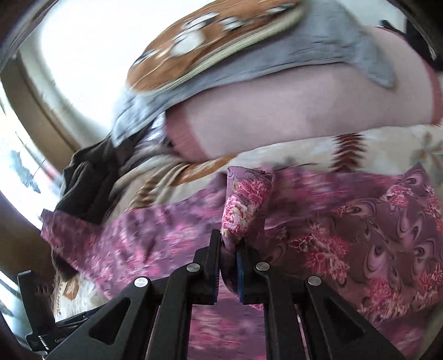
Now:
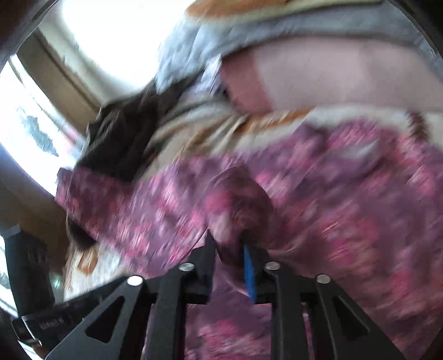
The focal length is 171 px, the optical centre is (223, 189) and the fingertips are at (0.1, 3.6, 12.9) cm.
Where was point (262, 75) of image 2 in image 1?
[193, 127]
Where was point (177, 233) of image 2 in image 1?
[128, 266]
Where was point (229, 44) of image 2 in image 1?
[159, 107]
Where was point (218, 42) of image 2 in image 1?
[149, 109]
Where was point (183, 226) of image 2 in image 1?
[132, 261]
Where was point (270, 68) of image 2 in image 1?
[200, 120]
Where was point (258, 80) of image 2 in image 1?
[191, 132]
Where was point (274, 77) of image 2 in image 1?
[204, 128]
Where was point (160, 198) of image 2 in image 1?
[118, 239]
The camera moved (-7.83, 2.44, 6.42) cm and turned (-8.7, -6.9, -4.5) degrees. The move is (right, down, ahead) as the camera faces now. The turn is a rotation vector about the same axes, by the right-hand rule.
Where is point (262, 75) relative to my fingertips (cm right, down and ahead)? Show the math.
In image 1: (193, 127)
Lens distortion: too large to triangulate
Depth by eye ≈ 24.3 cm
Right of the camera ≈ 6.7 cm
Down from the camera ≈ -19.8 cm
Offset = (right, down, depth) - fingertips = (6.7, -19.8, 24.3) - (0.1, 3.6, 12.9) = (6.6, -23.4, 11.4) cm
Would the fingertips close on that exact spot? no
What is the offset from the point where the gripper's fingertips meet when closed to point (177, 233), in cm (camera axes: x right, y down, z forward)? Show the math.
In image 1: (128, 266)
Lens distortion: too large to triangulate
Depth by eye ≈ 19.6 cm
Right of the camera ≈ -5.6 cm
Down from the camera ≈ 5.2 cm
Offset = (right, down, depth) - fingertips = (-5.6, 5.2, 19.6) - (0.1, 3.6, 12.9) = (-5.7, 1.6, 6.7) cm
Would the fingertips close on that exact spot? no
